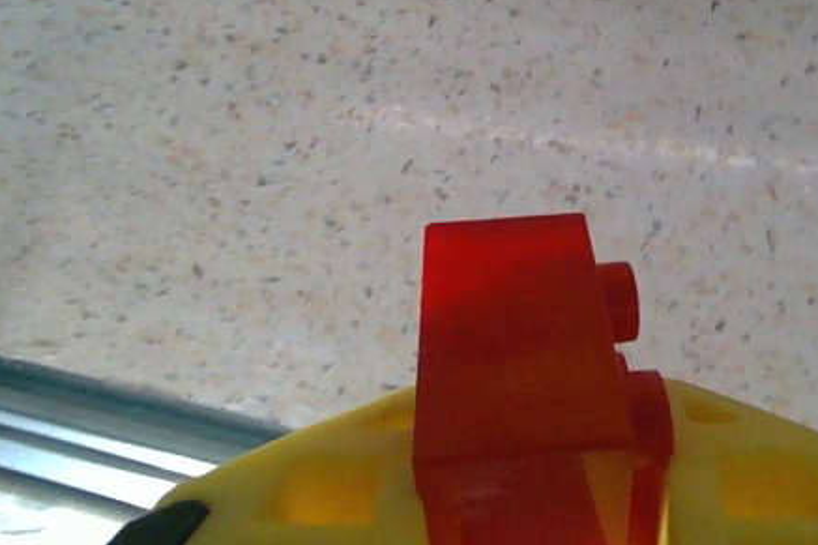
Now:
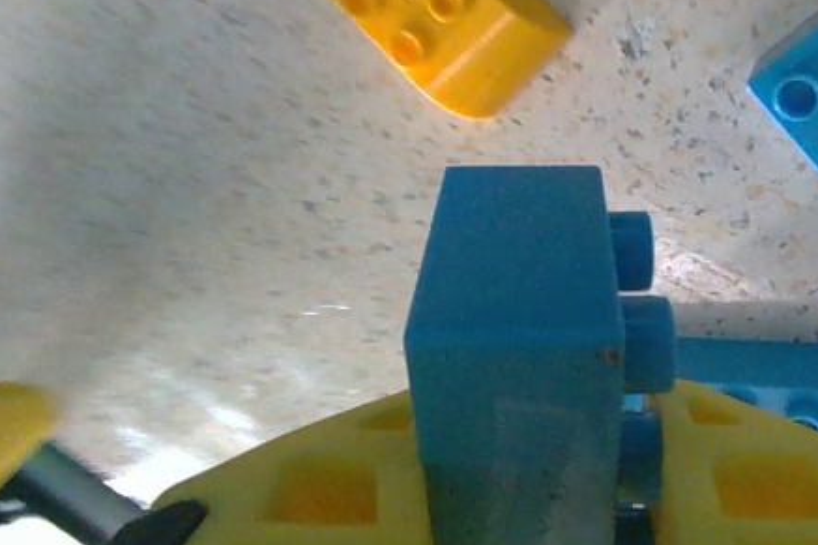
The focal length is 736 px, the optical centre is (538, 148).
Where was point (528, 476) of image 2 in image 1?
moved
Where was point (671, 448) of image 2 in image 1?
on the gripper
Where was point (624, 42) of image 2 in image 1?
out of view
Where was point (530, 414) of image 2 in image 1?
moved
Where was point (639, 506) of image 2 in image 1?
on the gripper
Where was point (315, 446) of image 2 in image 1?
on the gripper
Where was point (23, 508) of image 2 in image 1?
out of view
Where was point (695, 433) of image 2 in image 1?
on the gripper
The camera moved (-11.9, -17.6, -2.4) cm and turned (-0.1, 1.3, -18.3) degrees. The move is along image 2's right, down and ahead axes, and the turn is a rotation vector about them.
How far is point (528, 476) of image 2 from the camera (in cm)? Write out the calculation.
Same point in image 1: it moved, so can't triangulate
Estimated depth ≈ 6.9 cm
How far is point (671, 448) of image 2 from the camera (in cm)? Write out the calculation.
Same point in image 1: it moves with the camera, so can't triangulate
Estimated depth ≈ 7.2 cm
